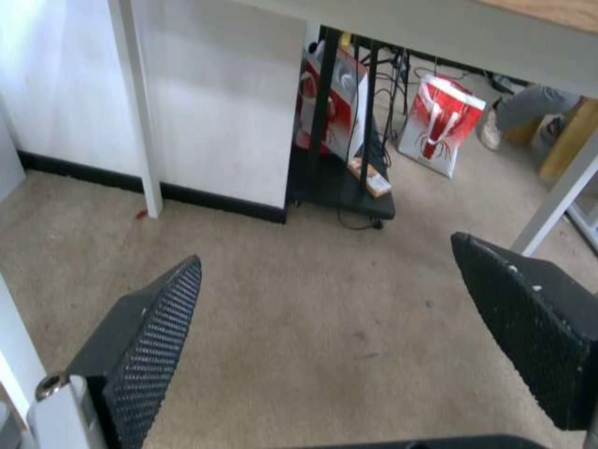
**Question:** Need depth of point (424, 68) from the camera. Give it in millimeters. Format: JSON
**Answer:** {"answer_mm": 2605}

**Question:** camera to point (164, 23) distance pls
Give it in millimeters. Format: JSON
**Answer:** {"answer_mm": 769}

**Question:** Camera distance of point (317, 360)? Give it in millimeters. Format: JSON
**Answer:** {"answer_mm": 797}

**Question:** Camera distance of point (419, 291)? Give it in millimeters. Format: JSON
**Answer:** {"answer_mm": 1019}

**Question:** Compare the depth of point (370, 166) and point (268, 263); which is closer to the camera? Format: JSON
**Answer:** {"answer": "point (268, 263)"}

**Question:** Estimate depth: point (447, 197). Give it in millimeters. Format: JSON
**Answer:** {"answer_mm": 1411}

